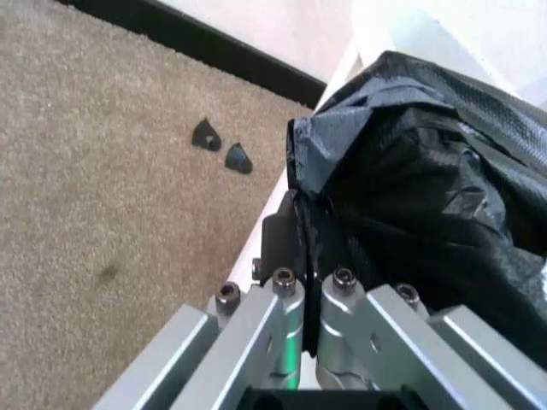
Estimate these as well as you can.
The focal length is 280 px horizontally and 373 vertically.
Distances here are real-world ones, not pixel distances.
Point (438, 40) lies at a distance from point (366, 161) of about 18.4 cm.
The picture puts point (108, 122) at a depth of 34.6 cm.
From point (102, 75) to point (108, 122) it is 6.4 cm.
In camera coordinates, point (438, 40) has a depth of 23.2 cm.
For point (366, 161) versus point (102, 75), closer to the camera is point (366, 161).
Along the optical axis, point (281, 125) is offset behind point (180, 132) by 13.2 cm.
